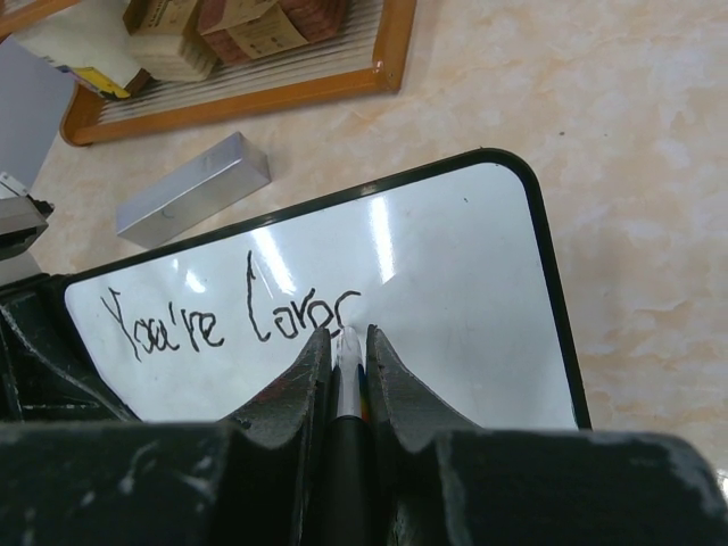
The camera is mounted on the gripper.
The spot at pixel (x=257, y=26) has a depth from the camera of seventeen inches.
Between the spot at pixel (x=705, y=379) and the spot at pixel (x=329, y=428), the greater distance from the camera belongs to the spot at pixel (x=705, y=379).
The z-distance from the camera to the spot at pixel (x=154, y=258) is ten inches.
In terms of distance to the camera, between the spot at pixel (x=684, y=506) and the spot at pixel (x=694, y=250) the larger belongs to the spot at pixel (x=694, y=250).
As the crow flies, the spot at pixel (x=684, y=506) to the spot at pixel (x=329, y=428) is three inches.
